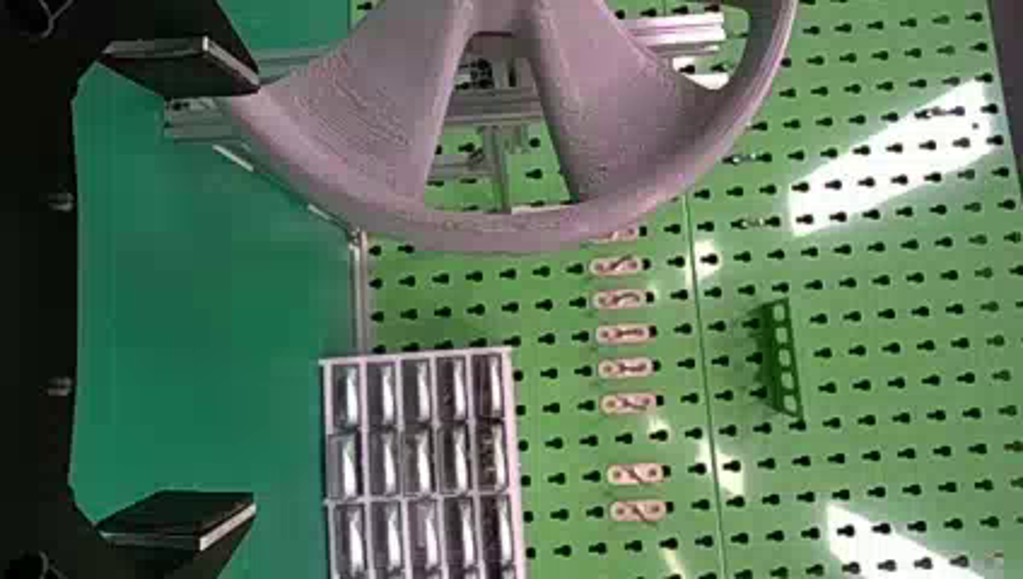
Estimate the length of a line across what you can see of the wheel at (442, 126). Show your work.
Physical size ≈ 21.9 cm
Edges: (237, 126), (744, 126)
Size in pixels = 744 - 237 = 507 px
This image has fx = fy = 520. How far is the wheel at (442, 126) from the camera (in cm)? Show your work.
Depth = focal length * physical size / size in pixels = 520 * 21.9 / 507 = 22.5 cm
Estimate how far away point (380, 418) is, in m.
0.608
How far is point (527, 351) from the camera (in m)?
0.762
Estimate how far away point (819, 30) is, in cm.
80.5
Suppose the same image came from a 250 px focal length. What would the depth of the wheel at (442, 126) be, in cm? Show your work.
Depth = focal length * physical size / size in pixels = 250 * 21.9 / 507 = 10.8 cm
